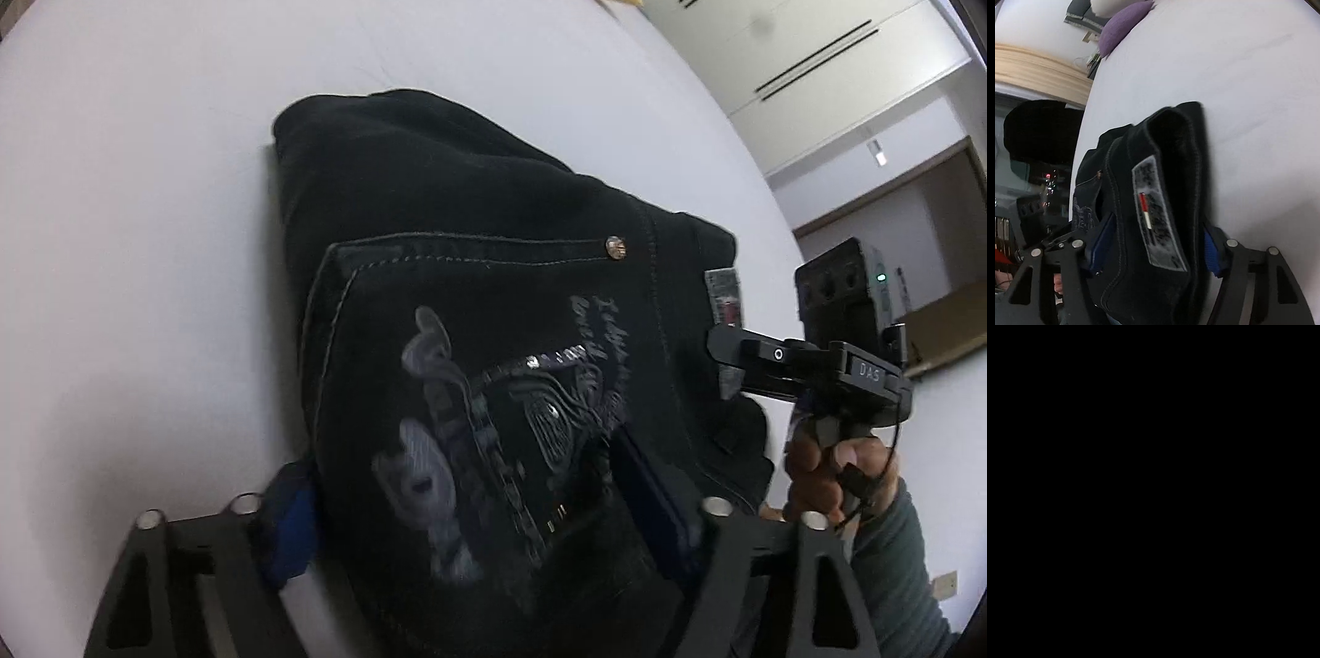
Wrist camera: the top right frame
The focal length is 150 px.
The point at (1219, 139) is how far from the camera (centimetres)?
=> 10.0 centimetres
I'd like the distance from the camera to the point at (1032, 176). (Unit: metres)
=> 1.765 metres
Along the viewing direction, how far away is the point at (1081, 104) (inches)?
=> 56.5 inches
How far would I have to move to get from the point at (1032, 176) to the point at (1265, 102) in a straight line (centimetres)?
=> 260.9 centimetres
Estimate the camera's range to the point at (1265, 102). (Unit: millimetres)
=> 77 millimetres
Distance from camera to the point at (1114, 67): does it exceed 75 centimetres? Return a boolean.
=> false
